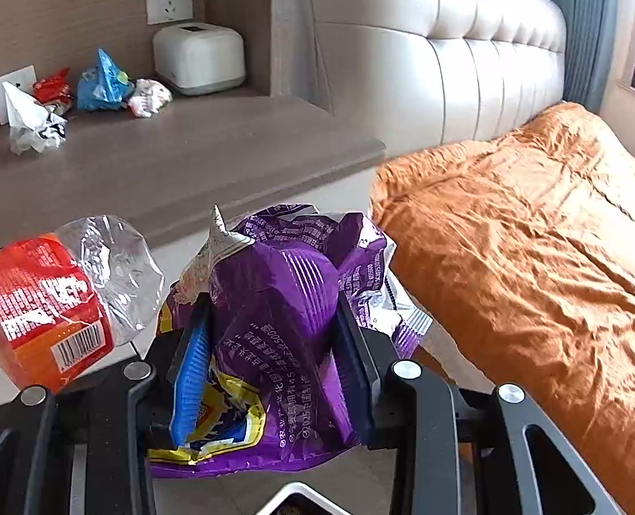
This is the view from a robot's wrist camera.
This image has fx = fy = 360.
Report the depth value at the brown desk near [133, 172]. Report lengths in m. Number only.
0.303
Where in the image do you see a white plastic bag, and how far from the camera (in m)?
[33, 121], 0.283 m
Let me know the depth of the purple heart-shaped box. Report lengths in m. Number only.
can't see any purple heart-shaped box
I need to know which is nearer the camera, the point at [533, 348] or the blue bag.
blue bag
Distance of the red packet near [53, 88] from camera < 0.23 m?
no
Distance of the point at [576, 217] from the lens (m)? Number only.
0.787
